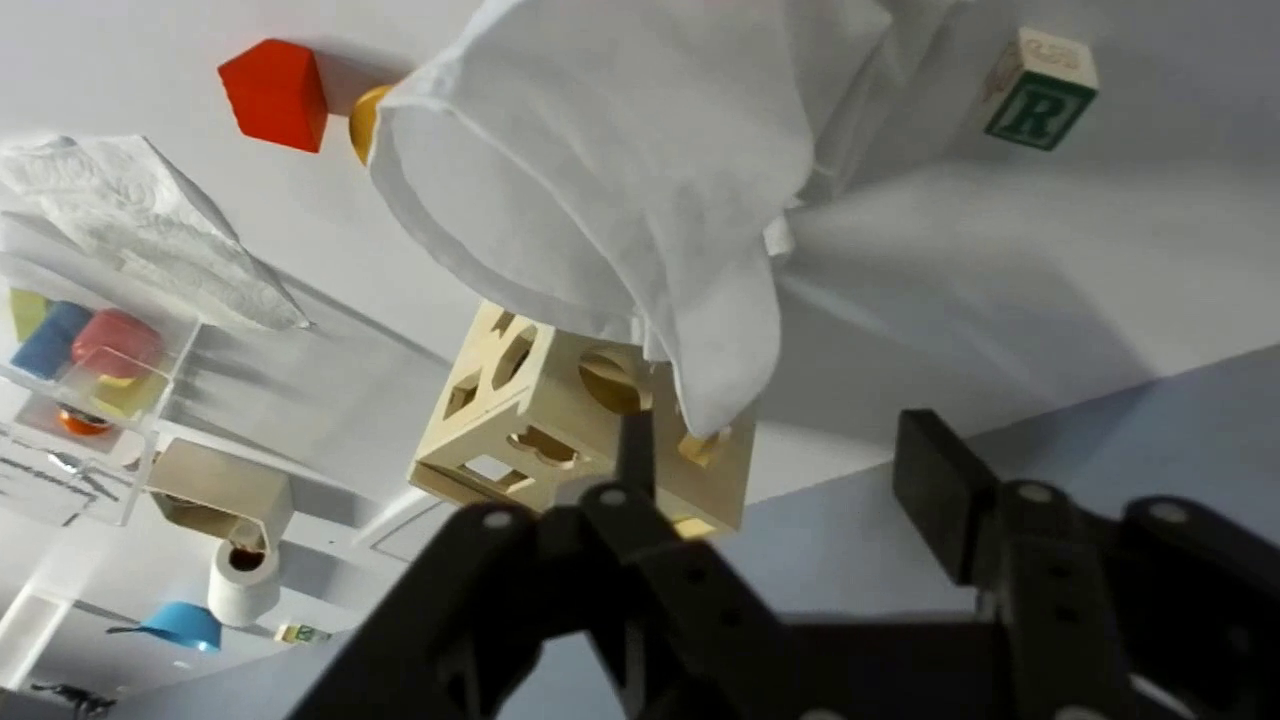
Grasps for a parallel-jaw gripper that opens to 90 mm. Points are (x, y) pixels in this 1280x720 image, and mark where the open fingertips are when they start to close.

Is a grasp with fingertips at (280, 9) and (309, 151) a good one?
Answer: Yes

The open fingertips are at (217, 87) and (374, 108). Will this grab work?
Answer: Yes

